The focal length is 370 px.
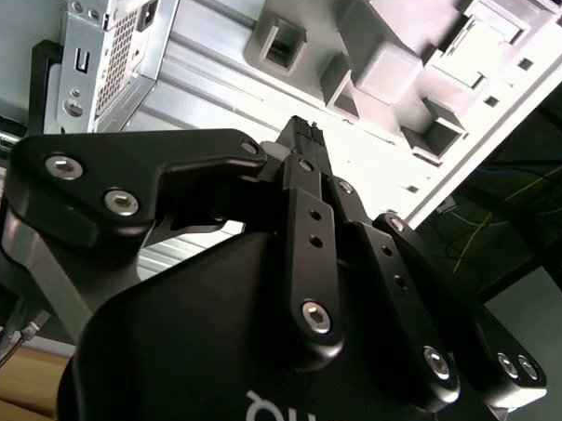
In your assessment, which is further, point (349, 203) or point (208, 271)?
point (349, 203)

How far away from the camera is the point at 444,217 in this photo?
1.54 meters

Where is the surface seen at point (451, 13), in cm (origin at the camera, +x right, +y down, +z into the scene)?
(14.2, -16.4, 30.6)

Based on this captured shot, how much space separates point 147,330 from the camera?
5.9 cm

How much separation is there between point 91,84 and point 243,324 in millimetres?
158

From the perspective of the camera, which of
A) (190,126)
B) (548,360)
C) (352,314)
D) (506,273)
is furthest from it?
(506,273)

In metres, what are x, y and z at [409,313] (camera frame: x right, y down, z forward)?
(0.030, 0.024, 0.085)

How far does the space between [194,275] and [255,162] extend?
5.2 centimetres

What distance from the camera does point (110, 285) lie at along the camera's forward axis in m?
0.07

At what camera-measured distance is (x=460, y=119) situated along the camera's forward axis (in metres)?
0.37

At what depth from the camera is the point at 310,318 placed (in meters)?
0.07

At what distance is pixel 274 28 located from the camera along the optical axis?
27.9 centimetres

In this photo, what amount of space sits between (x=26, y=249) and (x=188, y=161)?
4.2 cm

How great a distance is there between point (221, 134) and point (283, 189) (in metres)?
0.03

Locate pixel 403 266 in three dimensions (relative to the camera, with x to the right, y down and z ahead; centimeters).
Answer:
(3.4, 1.6, 10.3)

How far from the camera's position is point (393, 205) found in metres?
0.45

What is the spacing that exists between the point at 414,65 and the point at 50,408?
1433 millimetres

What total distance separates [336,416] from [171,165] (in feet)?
0.22

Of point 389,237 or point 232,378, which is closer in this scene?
point 232,378

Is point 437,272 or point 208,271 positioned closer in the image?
point 208,271

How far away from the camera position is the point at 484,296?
181.2cm

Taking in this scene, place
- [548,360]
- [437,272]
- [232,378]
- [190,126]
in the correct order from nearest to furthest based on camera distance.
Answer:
[232,378] → [437,272] → [190,126] → [548,360]

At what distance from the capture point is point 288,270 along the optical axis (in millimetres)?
77
